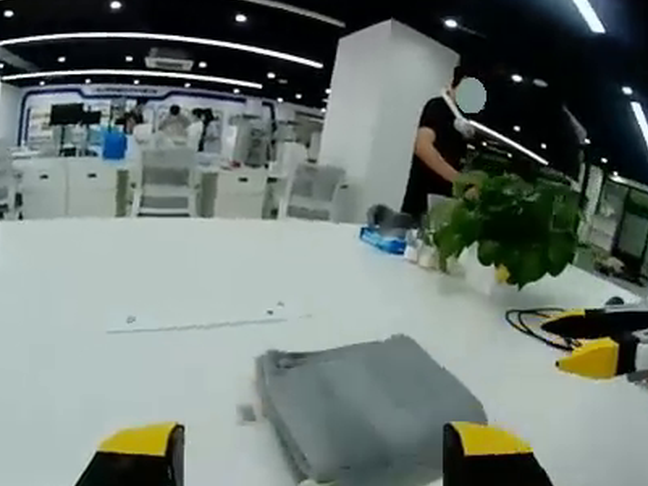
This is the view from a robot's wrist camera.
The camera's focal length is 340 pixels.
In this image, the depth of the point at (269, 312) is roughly forty-nine centimetres.
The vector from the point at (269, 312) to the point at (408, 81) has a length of three hundred thirty centimetres.
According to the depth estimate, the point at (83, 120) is four hundred twenty-two centimetres from the camera.
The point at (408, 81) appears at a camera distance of three hundred thirteen centimetres.
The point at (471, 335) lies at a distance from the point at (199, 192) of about two hundred fifty-three centimetres.
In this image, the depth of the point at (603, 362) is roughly nineteen centimetres.
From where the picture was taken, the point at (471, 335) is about fifty-three centimetres away.
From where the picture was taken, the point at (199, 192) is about two hundred sixty-four centimetres away.
